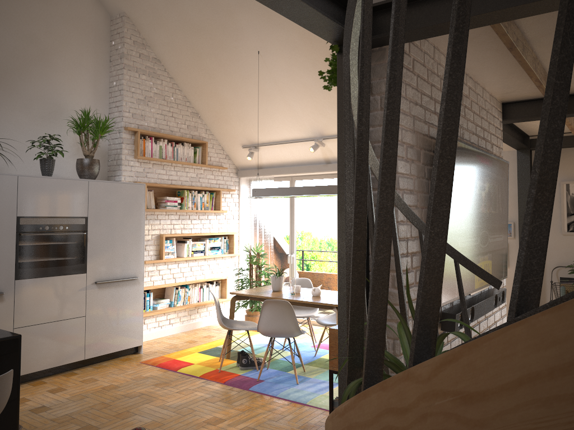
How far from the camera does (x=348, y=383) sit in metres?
1.32

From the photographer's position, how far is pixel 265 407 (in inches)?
163

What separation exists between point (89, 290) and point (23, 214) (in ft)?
3.55

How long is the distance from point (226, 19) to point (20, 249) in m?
3.35

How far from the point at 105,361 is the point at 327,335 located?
9.32 ft

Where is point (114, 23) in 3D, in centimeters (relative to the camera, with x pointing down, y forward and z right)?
(-222, 646, -224)

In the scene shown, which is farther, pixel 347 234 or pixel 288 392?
pixel 288 392

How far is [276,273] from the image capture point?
18.6ft

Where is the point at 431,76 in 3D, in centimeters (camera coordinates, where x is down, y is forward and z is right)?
(-61, 256, 74)

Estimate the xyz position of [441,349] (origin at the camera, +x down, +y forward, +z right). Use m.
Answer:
(0.43, 1.37, 0.43)

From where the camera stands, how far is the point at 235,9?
18.6 feet

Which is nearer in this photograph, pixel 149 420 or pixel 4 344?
pixel 4 344

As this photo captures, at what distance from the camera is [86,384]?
472 centimetres

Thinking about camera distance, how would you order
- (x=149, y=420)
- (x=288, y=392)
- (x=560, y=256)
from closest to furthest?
(x=149, y=420), (x=288, y=392), (x=560, y=256)

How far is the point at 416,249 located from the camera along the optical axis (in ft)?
7.60

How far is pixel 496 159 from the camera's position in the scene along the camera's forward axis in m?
3.29

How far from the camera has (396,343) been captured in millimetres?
2127

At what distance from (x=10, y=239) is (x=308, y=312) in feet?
11.1

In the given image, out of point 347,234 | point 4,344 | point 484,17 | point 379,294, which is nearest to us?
point 379,294

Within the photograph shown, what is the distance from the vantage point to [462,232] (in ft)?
8.72

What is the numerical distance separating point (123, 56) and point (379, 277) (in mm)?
6036

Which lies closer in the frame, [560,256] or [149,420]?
[149,420]

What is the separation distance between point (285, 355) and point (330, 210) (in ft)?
7.92
